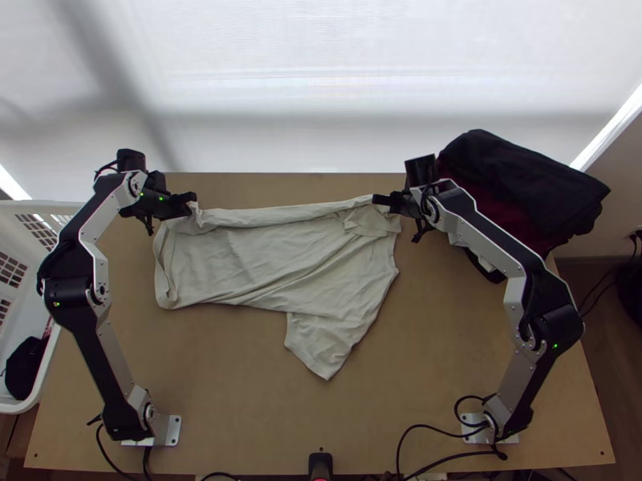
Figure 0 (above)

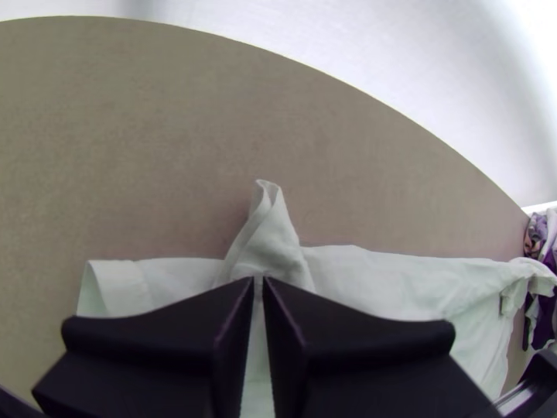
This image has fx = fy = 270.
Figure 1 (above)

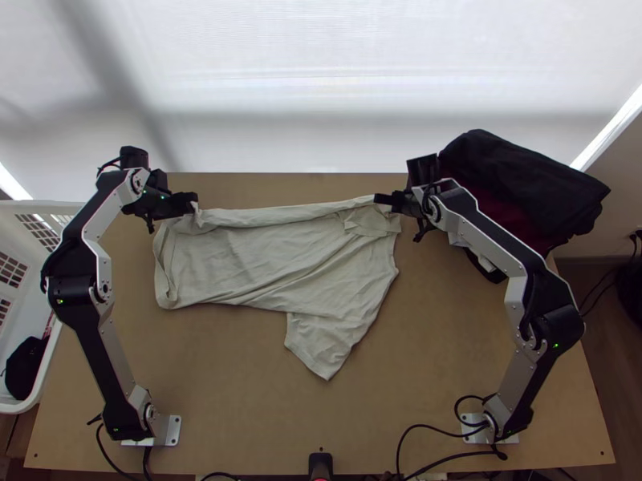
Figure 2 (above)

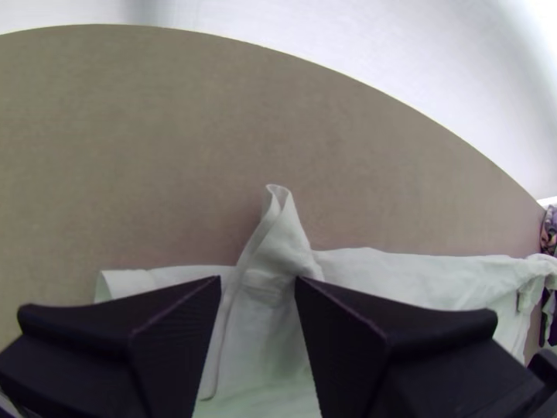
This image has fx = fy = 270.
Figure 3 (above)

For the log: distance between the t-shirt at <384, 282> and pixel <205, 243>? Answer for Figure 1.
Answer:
11.9 cm
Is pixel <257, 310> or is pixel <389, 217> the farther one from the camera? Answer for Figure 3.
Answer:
Pixel <389, 217>
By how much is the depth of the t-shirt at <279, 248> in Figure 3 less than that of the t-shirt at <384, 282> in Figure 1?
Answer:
4.5 cm
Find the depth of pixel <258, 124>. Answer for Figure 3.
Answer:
15.5 cm
